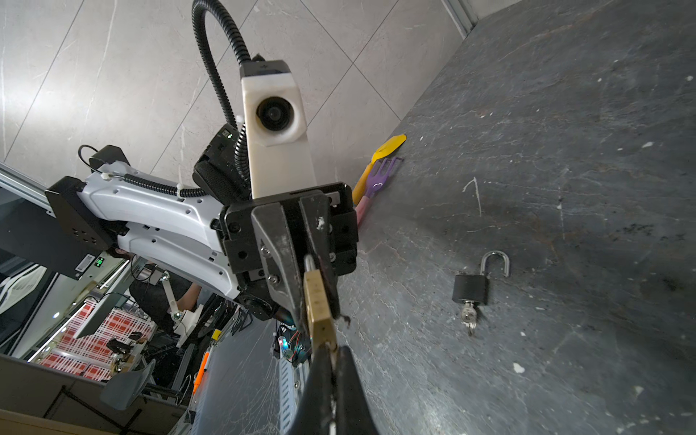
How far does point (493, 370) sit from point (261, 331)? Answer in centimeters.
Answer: roughly 53.2 centimeters
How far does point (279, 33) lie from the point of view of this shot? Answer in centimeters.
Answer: Depth: 60.0 centimeters.
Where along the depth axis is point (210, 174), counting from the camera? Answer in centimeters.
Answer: Estimated at 22.9 centimeters.
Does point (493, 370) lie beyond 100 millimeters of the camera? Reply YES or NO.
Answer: YES
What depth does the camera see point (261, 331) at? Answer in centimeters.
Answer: Approximately 61.5 centimeters.
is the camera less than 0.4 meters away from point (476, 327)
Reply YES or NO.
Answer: YES
